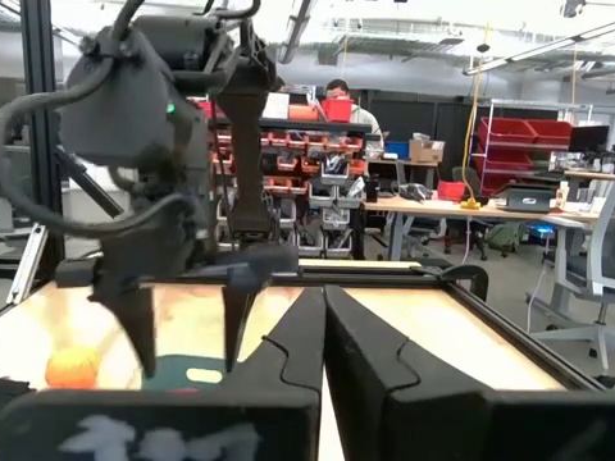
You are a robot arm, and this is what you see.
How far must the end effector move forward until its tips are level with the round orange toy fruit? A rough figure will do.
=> 24 centimeters
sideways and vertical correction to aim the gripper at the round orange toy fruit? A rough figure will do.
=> 22 centimeters left, 22 centimeters down
